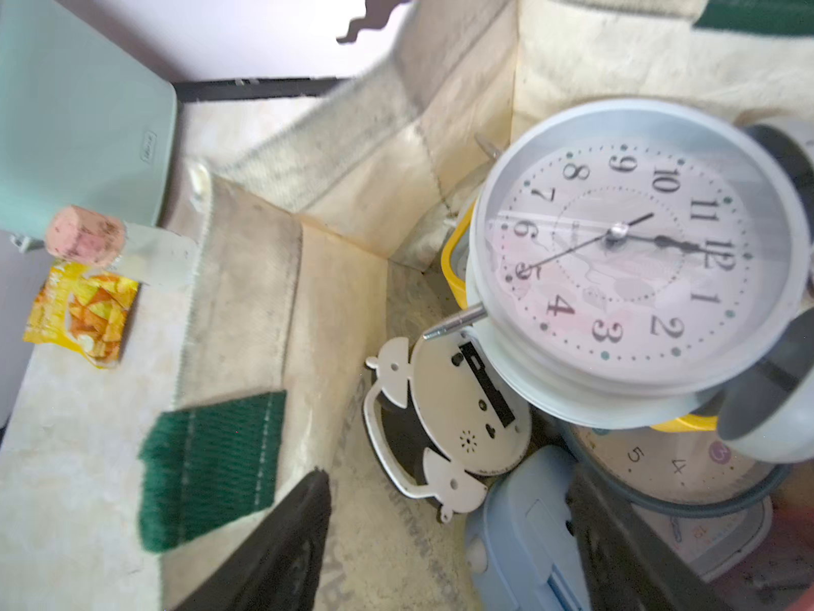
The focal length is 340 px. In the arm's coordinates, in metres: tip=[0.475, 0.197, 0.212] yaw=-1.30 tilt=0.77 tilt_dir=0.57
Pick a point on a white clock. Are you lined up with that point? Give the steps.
White clock: at (449, 402)
Where the gripper would land, going straight down: (502, 441)
Offset right in the image ≈ -0.027 m
Offset up in the image ≈ 0.019 m
Image right, in the arm's axes = (cos(yaw), sin(yaw)) = (cos(-1.30), sin(-1.30)) = (0.267, -0.964)
Image up, in the arm's axes = (-sin(yaw), cos(yaw)) = (0.964, 0.267)
Move = offset right * image right + offset up * image up = -0.027 * (0.267, -0.964) + 0.019 * (0.964, 0.267) = (0.011, 0.031) m
Target = tip + move = (0.475, 0.197) + (0.011, 0.031) = (0.486, 0.228) m
Distance to move = sqrt(0.011^2 + 0.031^2) = 0.033 m
Lined up (within 0.02 m)? 0.033 >= 0.02, so no
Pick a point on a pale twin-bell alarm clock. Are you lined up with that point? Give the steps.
Pale twin-bell alarm clock: at (634, 249)
Where the gripper would land, going straight down: (502, 441)
Offset right in the image ≈ 0.057 m
Offset up in the image ≈ 0.068 m
Image right, in the arm's axes = (cos(yaw), sin(yaw)) = (cos(-1.30), sin(-1.30)) = (0.267, -0.964)
Image up, in the arm's axes = (-sin(yaw), cos(yaw)) = (0.964, 0.267)
Move = offset right * image right + offset up * image up = 0.057 * (0.267, -0.964) + 0.068 * (0.964, 0.267) = (0.081, -0.037) m
Target = tip + move = (0.475, 0.197) + (0.081, -0.037) = (0.556, 0.160) m
Distance to move = sqrt(0.081^2 + (-0.037)^2) = 0.089 m
Lined up (within 0.02 m)? 0.089 >= 0.02, so no
